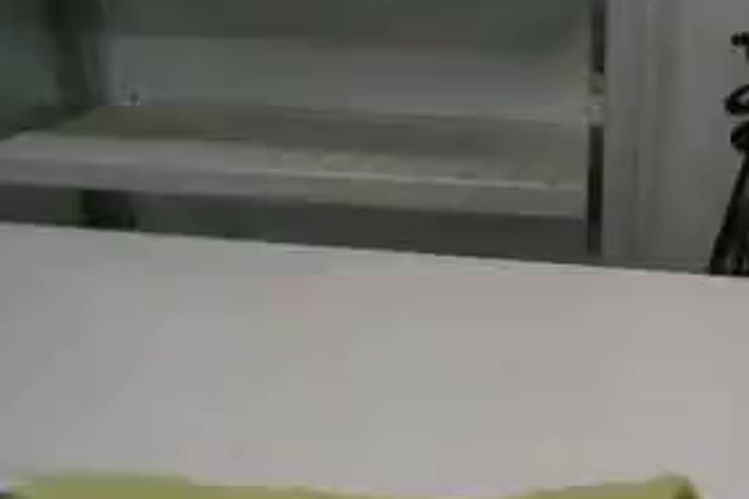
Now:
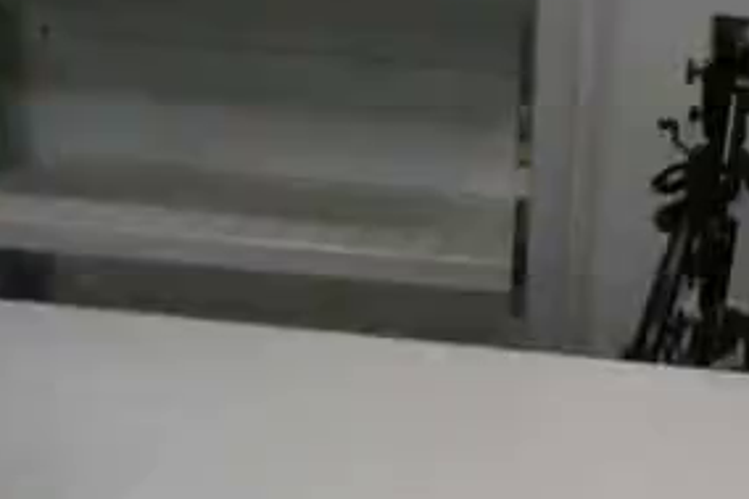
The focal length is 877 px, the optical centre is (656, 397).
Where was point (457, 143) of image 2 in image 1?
[525, 70]
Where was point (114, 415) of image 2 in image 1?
[212, 338]
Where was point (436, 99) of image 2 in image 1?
[503, 23]
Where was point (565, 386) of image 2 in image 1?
[655, 303]
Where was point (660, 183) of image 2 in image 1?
[735, 103]
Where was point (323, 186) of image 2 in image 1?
[392, 118]
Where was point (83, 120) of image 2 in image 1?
[157, 60]
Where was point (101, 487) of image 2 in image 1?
[206, 405]
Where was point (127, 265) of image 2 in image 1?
[207, 205]
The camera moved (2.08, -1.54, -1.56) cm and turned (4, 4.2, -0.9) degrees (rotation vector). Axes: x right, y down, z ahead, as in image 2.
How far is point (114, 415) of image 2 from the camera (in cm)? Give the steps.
In image 1: (212, 338)
Lens distortion: small
Corrected for the turn = (212, 338) rotated by (-4, -4.2, 0.9) degrees = (130, 390)
Parallax in y = 390 - 415 = -25 px
Pixels from centre = 390 - 397 = -7 px
Depth = (focal length * move down - pixels from centre * move ahead) / parallax = (877 * (-1.54) - (-7) * (-1.56)) / (-25) = (-1350.58 - 10.92) / (-25) = -1361.5 / (-25) = 54.5 cm
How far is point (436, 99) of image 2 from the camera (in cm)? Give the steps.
In image 1: (503, 23)
Lens distortion: small
Corrected for the turn = (503, 23) rotated by (-4, -4.2, 0.9) degrees = (446, 86)
Parallax in y = 86 - 99 = -13 px
Pixels from centre = 86 - 397 = -311 px
Depth = (focal length * move down - pixels from centre * move ahead) / parallax = (877 * (-1.54) - (-311) * (-1.56)) / (-13) = (-1350.58 - 485.16) / (-13) = -1835.74 / (-13) = 141.2 cm
